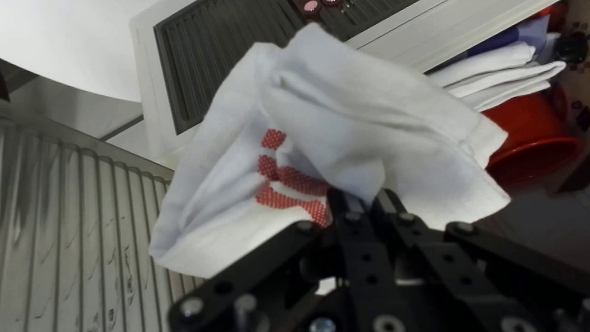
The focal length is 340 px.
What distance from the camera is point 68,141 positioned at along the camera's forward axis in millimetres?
235

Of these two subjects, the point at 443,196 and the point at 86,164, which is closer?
the point at 443,196

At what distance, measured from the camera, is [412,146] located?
15.9 cm

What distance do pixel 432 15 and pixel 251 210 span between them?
24.9 cm

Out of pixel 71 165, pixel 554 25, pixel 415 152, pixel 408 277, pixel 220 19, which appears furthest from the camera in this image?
pixel 220 19

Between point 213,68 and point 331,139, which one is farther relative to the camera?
point 213,68

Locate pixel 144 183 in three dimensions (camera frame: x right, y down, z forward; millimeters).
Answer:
(-123, 13, 272)

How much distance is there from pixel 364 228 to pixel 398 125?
0.062 meters

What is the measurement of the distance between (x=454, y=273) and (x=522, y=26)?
11.60 inches

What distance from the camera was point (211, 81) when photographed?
368 mm

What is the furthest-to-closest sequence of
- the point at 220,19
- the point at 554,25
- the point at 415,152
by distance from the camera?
the point at 220,19 → the point at 554,25 → the point at 415,152

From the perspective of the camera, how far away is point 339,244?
11.3 cm

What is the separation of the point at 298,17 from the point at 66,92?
106.2 centimetres

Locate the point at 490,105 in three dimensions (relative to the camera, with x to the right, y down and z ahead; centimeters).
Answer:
(17.2, -5.5, 30.0)

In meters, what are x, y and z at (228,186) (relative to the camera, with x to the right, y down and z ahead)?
(-0.036, 0.010, 0.176)

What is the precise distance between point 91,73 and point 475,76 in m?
0.555

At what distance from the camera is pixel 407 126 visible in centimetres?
16.0

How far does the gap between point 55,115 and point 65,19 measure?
766 mm

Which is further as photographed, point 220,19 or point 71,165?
point 220,19

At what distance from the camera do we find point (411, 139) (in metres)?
0.158

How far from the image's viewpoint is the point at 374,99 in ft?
0.531

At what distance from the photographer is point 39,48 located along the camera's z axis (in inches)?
19.24

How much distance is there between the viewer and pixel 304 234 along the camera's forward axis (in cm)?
11.5
